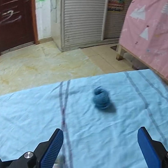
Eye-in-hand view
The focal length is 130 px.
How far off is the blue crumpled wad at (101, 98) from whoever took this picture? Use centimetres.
22.0 cm
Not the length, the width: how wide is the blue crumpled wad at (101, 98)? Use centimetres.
3.0 cm
